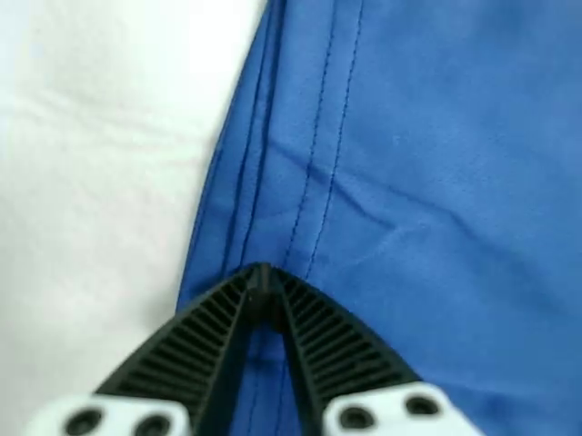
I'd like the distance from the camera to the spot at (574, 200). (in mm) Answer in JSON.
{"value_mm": 135}
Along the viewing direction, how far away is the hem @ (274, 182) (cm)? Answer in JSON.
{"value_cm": 13}
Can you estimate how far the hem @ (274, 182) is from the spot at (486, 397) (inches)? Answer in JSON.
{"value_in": 4}
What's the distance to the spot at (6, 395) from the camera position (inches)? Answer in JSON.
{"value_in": 6}
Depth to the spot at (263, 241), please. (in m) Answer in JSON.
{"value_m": 0.13}
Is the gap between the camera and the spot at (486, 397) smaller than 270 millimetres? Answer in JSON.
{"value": true}
